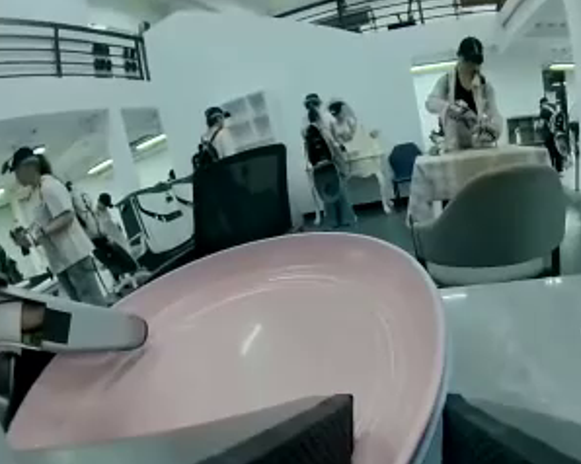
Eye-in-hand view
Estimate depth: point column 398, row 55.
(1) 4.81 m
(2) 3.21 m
2
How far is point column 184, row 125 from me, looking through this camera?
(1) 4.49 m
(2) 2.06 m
1
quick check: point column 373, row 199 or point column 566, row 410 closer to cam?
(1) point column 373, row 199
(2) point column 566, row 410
2
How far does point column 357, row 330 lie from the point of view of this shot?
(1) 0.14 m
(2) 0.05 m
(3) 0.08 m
1
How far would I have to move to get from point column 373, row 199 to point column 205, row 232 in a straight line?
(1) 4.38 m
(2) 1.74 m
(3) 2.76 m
3
